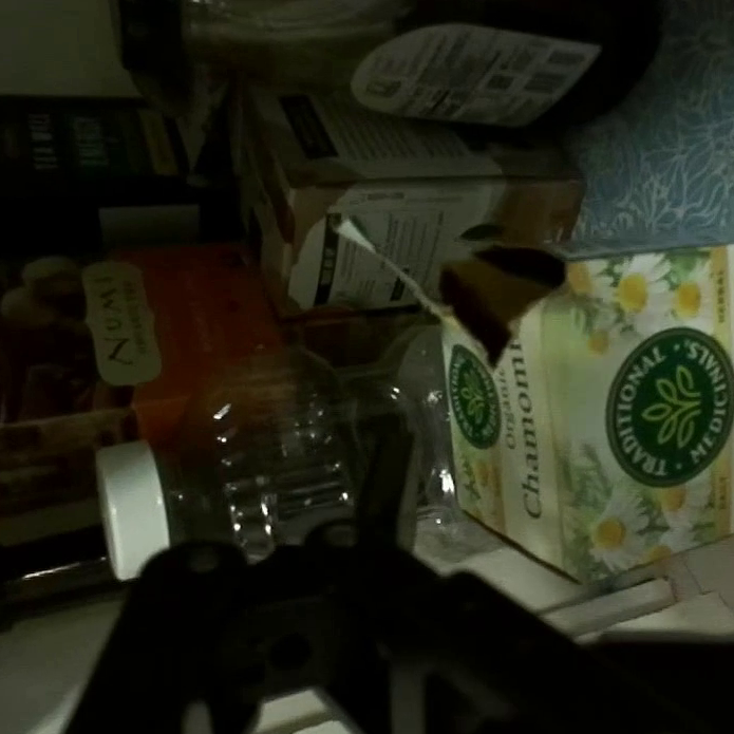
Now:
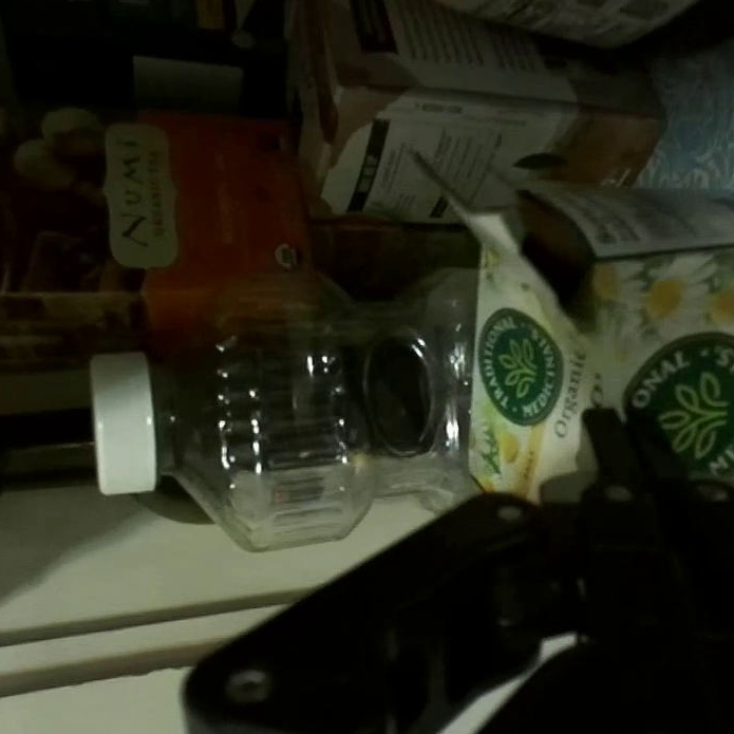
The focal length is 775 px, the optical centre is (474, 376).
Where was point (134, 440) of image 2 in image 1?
[146, 521]
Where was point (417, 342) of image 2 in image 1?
[394, 391]
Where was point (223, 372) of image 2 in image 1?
[221, 438]
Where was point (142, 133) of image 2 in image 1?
[115, 268]
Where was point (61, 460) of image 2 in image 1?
[71, 580]
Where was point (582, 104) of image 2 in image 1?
[508, 175]
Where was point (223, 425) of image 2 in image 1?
[229, 486]
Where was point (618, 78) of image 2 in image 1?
[535, 152]
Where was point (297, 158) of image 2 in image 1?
[260, 270]
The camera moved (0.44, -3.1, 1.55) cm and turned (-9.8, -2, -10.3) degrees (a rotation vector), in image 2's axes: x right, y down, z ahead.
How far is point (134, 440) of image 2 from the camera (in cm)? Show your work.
Same point in image 1: (146, 521)
Lens distortion: small
Corrected for the turn = (146, 521) rotated by (9.8, 2, 10.3) degrees = (172, 330)
Disparity in y = 330 - 440 = -110 px
Pixels from centre = 330 - 376 = -46 px
Depth = (focal length * move down - pixels from centre * move ahead) / disparity = (775 * (-3.1) - (-46) * 1.55) / (-110) = (-2402.5 - (-71.3)) / (-110) = -2331.2 / (-110) = 21.2 cm
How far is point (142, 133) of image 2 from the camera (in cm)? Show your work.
Same point in image 1: (115, 268)
Lens distortion: small
Corrected for the turn = (115, 268) rotated by (9.8, 2, 10.3) degrees = (169, 68)
Disparity in y = 68 - 133 = -65 px
Pixels from centre = 68 - 376 = -308 px
Depth = (focal length * move down - pixels from centre * move ahead) / disparity = (775 * (-3.1) - (-308) * 1.55) / (-65) = (-2402.5 - (-477.4)) / (-65) = -1925.1 / (-65) = 29.6 cm
